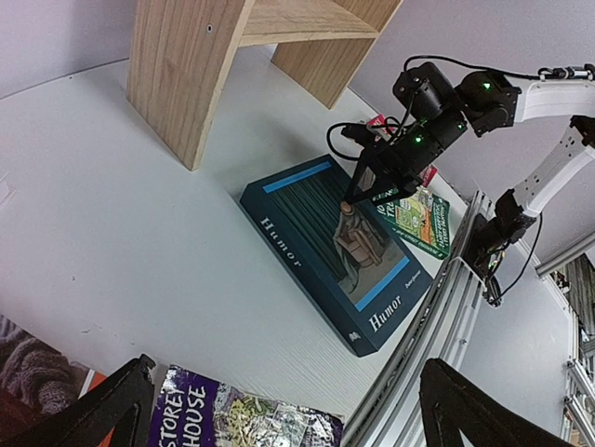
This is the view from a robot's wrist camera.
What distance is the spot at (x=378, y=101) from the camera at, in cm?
81.0

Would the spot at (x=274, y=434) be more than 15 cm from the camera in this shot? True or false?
True

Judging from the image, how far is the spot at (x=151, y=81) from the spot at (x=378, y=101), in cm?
62.1

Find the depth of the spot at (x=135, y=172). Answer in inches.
15.7

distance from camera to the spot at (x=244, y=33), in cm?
29.2

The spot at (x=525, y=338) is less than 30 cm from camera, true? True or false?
False

